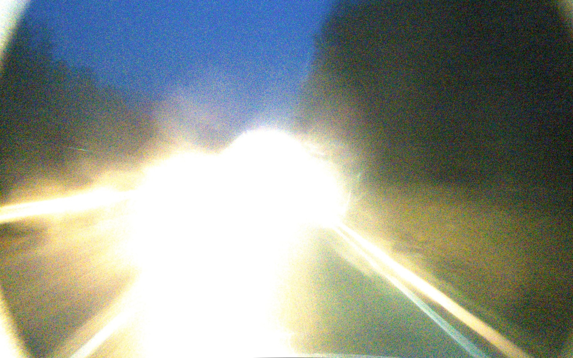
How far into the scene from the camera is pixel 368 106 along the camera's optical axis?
110 feet

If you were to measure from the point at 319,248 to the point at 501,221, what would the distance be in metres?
3.84

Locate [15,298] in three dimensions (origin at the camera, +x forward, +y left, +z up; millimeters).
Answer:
(5739, 3279, -1385)

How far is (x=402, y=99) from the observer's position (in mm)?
23548

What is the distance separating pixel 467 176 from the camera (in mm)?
14895

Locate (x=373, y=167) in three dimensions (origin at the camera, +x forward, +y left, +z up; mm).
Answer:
(30819, -5261, 506)

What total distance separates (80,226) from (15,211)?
3163mm

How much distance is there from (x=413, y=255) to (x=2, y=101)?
4505 centimetres

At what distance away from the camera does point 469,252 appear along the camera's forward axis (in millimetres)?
9127

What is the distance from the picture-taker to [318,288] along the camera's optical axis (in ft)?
21.6

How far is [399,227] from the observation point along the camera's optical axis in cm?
1402

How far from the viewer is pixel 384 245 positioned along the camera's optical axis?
404 inches

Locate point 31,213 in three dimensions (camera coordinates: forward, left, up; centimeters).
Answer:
(1144, 616, -84)

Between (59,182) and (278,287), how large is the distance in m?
43.0

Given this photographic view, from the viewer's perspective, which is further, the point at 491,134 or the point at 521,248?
the point at 491,134

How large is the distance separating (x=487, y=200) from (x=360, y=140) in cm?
2883

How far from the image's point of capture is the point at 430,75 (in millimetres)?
21495

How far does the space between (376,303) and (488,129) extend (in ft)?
31.1

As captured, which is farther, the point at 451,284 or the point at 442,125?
the point at 442,125

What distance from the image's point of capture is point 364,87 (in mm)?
28765

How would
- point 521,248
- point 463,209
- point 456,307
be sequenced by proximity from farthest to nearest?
point 463,209 > point 521,248 > point 456,307

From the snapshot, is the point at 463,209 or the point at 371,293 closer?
the point at 371,293

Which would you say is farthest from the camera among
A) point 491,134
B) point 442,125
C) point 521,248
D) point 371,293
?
point 442,125
